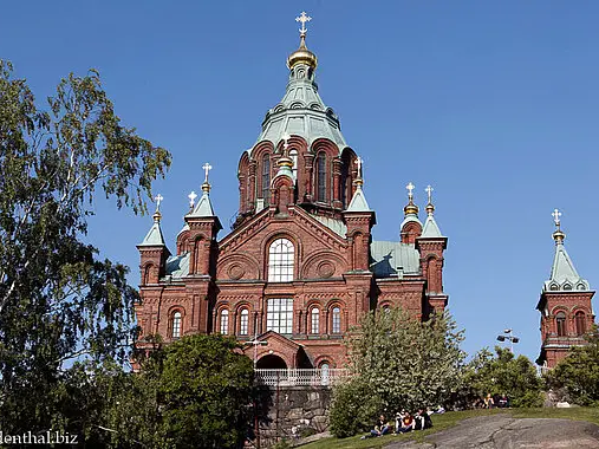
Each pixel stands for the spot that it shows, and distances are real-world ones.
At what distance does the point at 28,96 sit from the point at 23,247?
542 cm

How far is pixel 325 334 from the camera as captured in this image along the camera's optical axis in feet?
181

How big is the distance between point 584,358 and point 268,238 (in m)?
21.3

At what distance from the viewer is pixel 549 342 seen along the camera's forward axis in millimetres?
62894

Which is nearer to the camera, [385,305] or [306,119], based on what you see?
[385,305]

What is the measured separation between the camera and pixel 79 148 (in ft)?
99.6

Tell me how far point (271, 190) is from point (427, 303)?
43.1 ft

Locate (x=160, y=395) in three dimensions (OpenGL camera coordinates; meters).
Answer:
(-7.06, -8.64, -44.32)

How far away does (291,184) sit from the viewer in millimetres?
59969

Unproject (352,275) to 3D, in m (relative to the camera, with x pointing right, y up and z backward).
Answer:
(3.33, -3.22, -54.81)

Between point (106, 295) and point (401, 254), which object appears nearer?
point (106, 295)

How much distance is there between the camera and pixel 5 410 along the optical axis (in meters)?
26.0

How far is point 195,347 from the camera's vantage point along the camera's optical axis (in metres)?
46.4

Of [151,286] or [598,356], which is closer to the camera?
[598,356]

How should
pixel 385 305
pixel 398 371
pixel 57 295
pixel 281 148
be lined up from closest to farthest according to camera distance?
pixel 57 295 < pixel 398 371 < pixel 385 305 < pixel 281 148

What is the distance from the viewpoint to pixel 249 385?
154 feet

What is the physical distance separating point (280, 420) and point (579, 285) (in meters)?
28.2

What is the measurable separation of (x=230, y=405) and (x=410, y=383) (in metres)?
9.43

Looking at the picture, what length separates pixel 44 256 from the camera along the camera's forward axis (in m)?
29.0

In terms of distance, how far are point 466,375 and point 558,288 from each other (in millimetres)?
21681

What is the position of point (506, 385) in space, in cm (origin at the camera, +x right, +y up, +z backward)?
(1148, -895, -4859)

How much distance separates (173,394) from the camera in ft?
147

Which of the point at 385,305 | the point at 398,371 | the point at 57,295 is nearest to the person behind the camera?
the point at 57,295
